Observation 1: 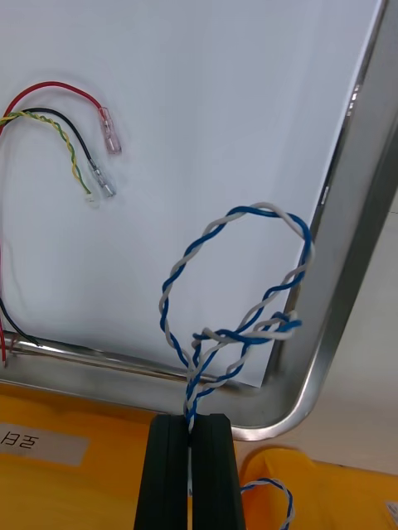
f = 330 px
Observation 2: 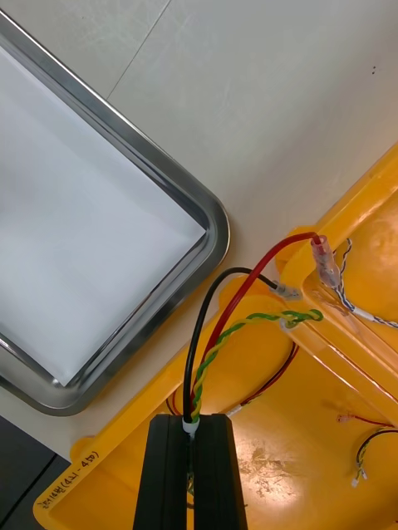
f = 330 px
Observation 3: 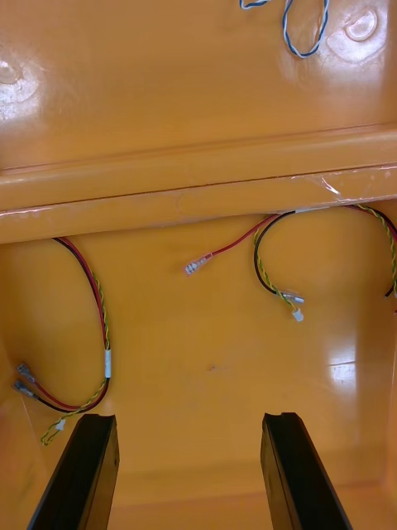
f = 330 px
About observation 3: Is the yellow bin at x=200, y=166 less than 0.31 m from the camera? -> yes
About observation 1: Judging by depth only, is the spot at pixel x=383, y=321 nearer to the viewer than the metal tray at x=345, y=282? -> no
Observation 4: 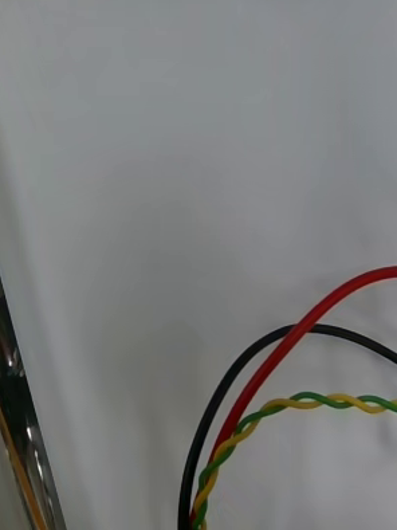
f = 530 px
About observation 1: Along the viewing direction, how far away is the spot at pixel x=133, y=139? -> Looks like 0.170 m.
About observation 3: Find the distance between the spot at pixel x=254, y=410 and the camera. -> It's about 0.269 m away.
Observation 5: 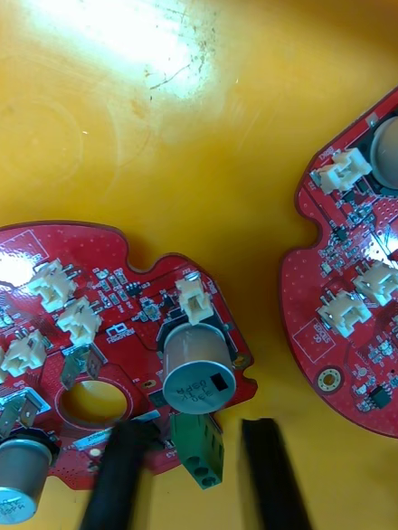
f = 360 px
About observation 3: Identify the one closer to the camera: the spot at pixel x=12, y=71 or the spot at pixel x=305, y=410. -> The spot at pixel x=12, y=71, I think.
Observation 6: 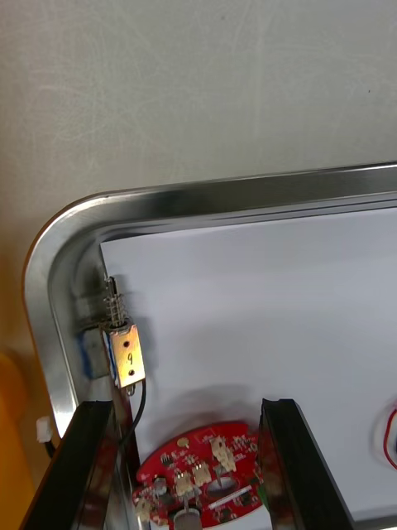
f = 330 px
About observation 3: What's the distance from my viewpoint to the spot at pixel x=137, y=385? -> The spot at pixel x=137, y=385 sits about 0.258 m away.
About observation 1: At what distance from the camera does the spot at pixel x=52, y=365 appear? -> Roughly 0.207 m from the viewpoint.
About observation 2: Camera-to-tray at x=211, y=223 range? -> The tray at x=211, y=223 sits about 0.246 m away.
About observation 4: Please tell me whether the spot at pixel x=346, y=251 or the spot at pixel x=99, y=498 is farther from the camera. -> The spot at pixel x=99, y=498 sits farther back.
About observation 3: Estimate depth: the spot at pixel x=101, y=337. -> Roughly 0.243 m from the viewpoint.
